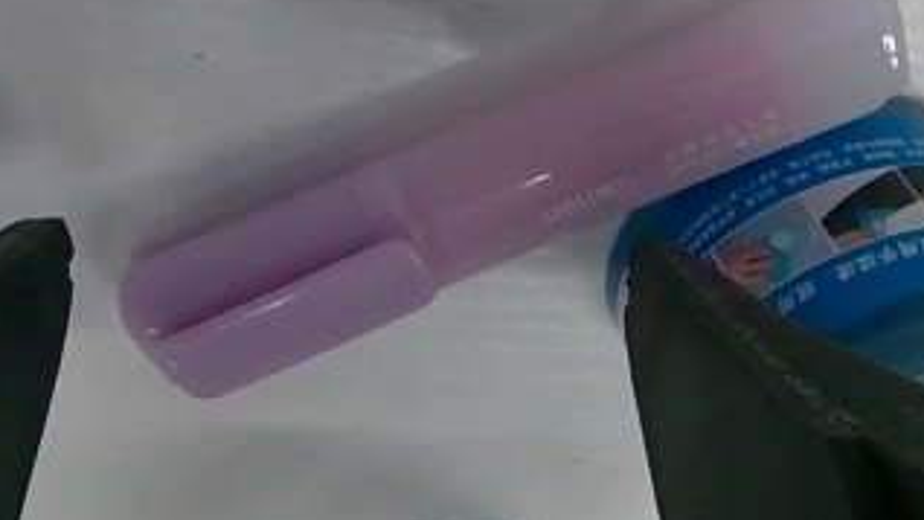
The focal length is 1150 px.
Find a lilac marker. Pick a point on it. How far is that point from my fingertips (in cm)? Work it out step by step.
Where the fingertips would meet: pixel (340, 257), depth ≈ 14.9 cm
Lilac marker: pixel (286, 280), depth ≈ 16.2 cm
Forward = object depth − fingertip depth = 16.2 − 14.9 = 1.3 cm
Right of the fingertips ≈ -0.8 cm
Down from the fingertips ≈ 0.5 cm
Straight-line distance = √(forward² + right² + down²) = √(1.3² + (-0.8)² + 0.5²) = 1.6 cm
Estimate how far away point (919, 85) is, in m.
0.18
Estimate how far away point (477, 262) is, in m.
0.16
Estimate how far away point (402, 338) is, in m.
0.19
